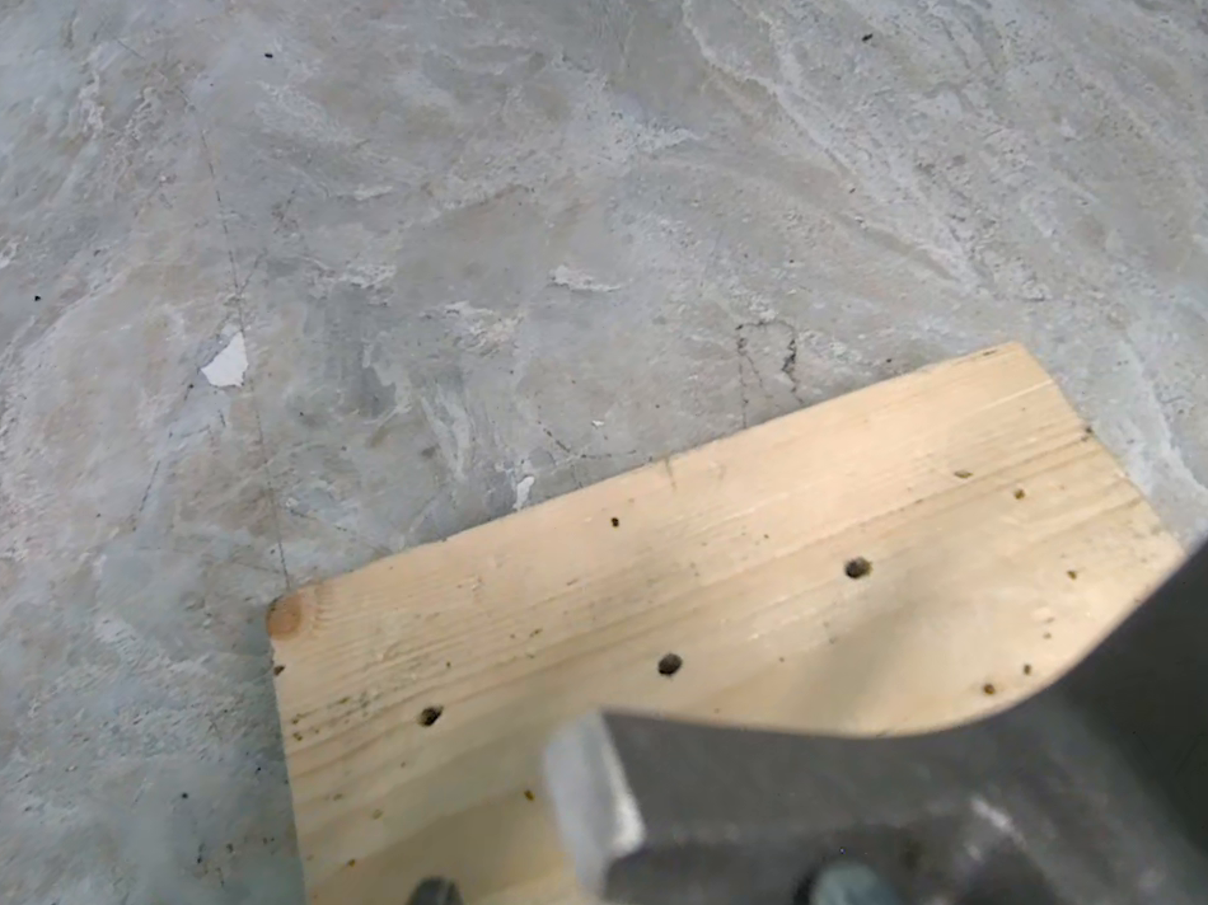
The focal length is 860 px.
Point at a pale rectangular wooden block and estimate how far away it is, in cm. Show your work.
Pixel: (870, 566)
Edges: (294, 801), (1142, 499)
Span in the image = sqrt((1142 - 294)^2 + (801 - 499)^2) = 900 px
Real span ≈ 20.2 cm
Depth = focal length * real span / span in the image = 860 * 20.2 / 900 = 19.3 cm
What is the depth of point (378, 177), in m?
0.33
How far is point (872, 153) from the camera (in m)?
0.33
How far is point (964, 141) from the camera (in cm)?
32.7
